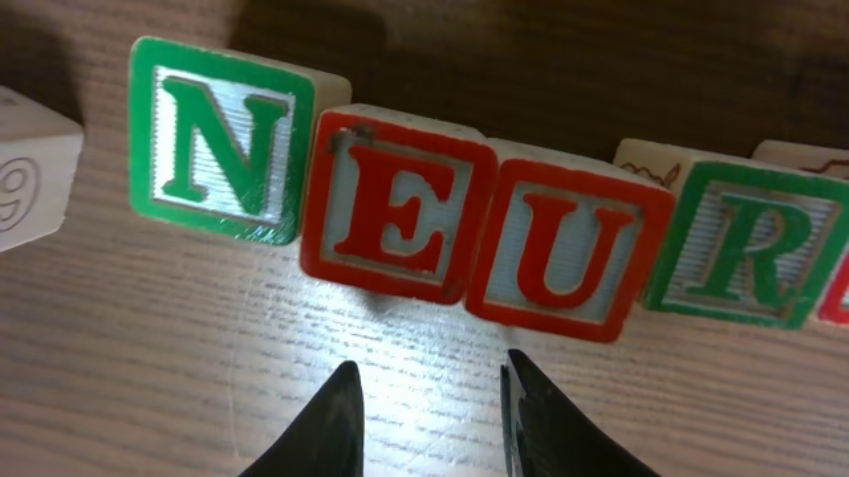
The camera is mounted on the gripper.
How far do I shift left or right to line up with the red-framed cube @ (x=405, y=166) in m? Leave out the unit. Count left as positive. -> +0.002
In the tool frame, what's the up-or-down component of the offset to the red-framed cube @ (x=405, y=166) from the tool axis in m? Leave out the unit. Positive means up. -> +0.053
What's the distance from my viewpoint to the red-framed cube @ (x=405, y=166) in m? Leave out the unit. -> 0.068
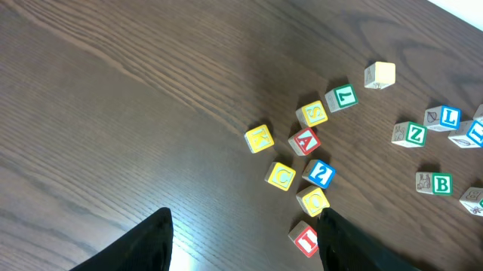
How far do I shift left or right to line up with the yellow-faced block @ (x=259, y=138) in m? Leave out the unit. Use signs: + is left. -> -0.022
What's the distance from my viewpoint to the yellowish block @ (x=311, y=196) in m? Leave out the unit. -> 0.327
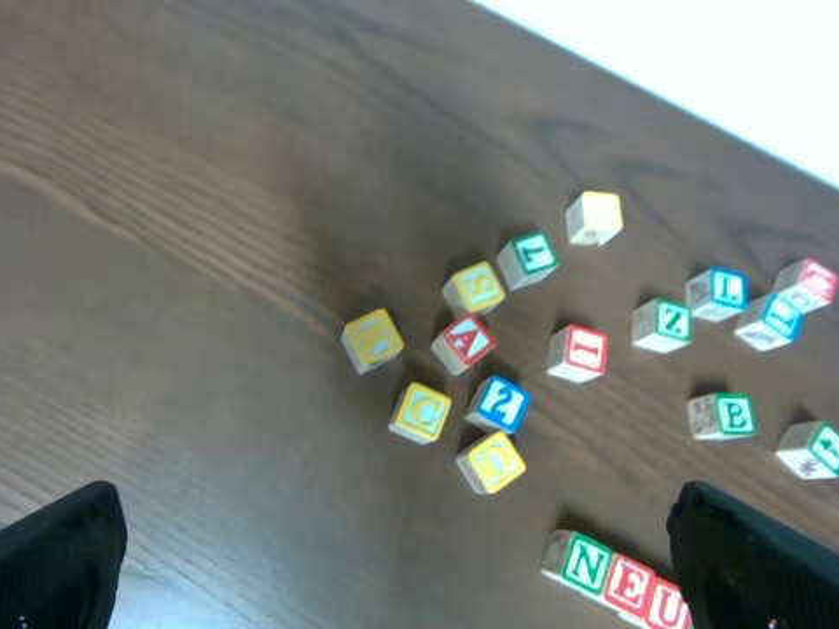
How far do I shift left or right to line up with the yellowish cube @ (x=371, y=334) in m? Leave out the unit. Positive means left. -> +0.014
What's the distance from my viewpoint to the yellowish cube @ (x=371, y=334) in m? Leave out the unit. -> 0.376
